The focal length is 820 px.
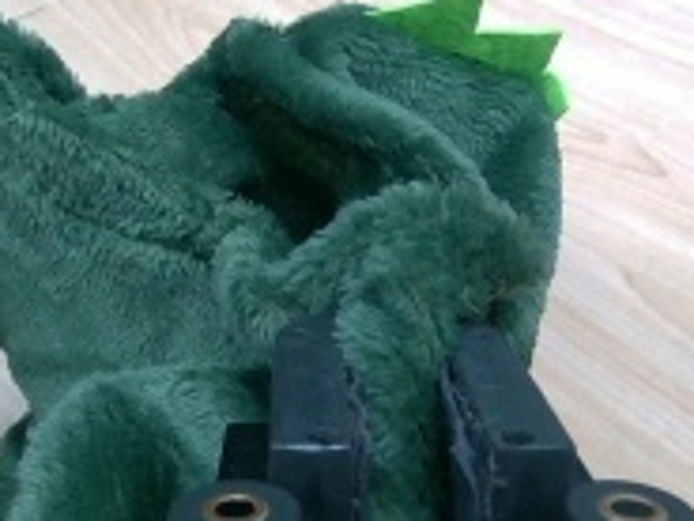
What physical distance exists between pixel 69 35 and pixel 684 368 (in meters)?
0.279

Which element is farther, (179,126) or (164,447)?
(179,126)

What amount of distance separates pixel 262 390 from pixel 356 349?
0.047ft

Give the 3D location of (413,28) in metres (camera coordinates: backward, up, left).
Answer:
(-0.139, 0.038, -0.011)

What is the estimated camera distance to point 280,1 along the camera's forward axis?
37.0cm

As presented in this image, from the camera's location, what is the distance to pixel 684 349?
0.236m

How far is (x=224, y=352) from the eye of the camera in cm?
10.1

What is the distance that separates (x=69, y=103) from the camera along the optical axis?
13.3 centimetres

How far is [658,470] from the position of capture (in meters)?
0.209

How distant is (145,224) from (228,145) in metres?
0.026

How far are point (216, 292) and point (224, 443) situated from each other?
2.2 cm

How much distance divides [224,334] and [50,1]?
0.327m

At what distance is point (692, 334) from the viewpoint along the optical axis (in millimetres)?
239

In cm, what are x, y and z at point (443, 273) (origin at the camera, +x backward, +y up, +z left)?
(-9.6, -0.2, -1.1)

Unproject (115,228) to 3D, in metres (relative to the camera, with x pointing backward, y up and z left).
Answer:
(-0.115, 0.004, 0.033)

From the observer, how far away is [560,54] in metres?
0.336

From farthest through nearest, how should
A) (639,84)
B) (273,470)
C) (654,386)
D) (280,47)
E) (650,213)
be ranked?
(639,84)
(650,213)
(654,386)
(280,47)
(273,470)

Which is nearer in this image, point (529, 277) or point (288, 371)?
point (288, 371)

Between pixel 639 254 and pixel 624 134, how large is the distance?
6.0 centimetres

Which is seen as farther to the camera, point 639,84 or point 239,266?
point 639,84

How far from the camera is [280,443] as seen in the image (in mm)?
74

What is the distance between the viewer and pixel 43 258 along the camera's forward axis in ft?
0.392

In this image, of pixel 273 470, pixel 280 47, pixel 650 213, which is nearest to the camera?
pixel 273 470
